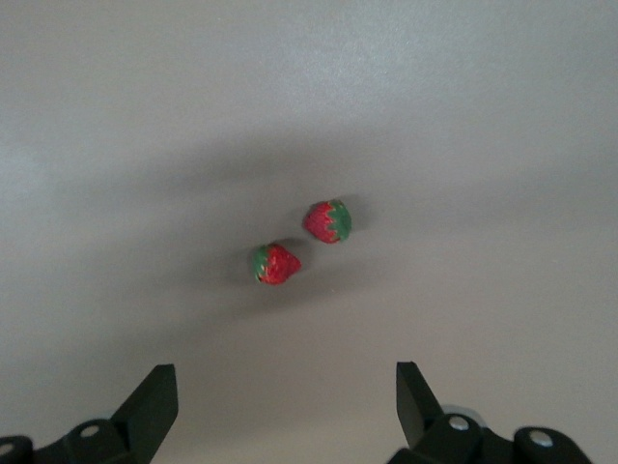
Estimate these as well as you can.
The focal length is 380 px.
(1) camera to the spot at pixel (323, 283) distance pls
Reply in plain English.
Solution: It's roughly 0.320 metres from the lens.
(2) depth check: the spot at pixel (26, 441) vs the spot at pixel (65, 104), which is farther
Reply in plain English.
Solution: It's the spot at pixel (65, 104).
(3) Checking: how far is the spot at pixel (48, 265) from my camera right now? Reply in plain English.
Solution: About 0.313 metres.
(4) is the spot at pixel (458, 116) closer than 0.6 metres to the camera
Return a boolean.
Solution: True
